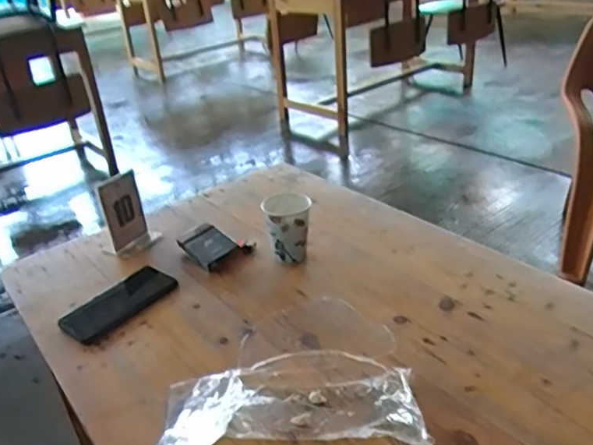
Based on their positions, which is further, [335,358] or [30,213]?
[30,213]

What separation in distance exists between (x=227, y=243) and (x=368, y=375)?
35.2 centimetres

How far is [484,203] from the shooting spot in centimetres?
235.3

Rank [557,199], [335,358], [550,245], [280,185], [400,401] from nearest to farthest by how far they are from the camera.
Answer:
[400,401] < [335,358] < [280,185] < [550,245] < [557,199]

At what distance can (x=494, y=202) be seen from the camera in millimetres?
2345

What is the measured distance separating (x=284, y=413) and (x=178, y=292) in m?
0.287

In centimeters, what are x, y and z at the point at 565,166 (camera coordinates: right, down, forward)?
(120.5, -25.1, 252.8)

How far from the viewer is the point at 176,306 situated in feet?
2.566

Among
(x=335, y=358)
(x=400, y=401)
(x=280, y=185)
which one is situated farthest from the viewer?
(x=280, y=185)

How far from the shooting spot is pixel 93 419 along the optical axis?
625 millimetres

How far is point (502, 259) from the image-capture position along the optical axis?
2.686ft

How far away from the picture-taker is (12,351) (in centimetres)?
171.3

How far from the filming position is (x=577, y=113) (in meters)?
1.781

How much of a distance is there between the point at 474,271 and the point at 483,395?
0.763 ft

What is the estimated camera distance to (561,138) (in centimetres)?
265.4

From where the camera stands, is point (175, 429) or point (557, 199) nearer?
point (175, 429)

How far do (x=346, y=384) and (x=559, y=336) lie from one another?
26.2cm

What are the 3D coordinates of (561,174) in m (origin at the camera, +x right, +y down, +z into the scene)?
(1.147, -0.206, 2.441)

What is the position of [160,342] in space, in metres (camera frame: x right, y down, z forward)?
(-0.179, 0.159, 0.737)

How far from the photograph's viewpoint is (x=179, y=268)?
87.4 cm

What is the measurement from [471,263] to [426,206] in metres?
1.504

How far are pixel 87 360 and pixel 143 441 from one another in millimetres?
177
